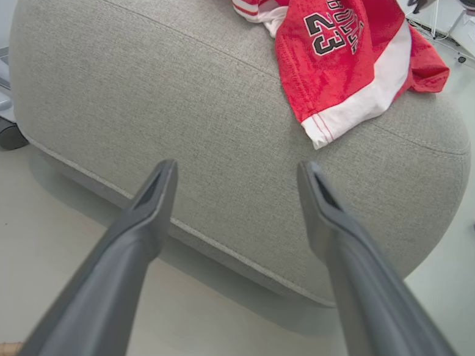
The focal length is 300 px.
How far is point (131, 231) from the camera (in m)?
0.08
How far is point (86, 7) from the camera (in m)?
0.30
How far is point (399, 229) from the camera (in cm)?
28.2
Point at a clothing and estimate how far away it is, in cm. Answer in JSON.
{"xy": [344, 54], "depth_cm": 26.4}
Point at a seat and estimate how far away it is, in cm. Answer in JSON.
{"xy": [155, 77], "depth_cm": 28.7}
